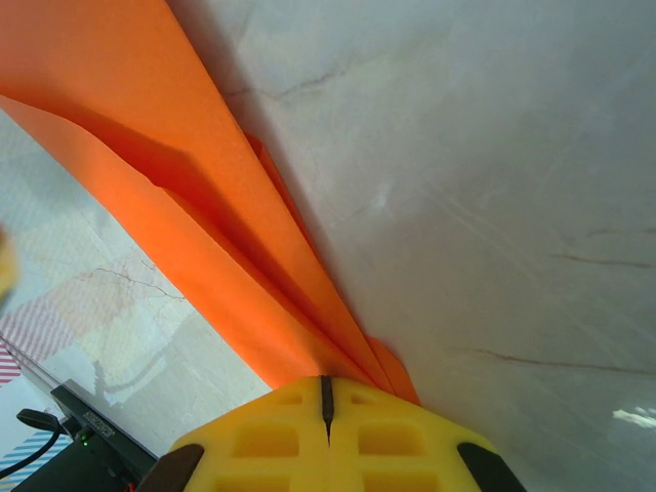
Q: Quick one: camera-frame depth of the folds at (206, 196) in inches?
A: roughly 3.3 in
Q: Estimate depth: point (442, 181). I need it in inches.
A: roughly 2.1 in
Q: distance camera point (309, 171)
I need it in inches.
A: roughly 2.7 in
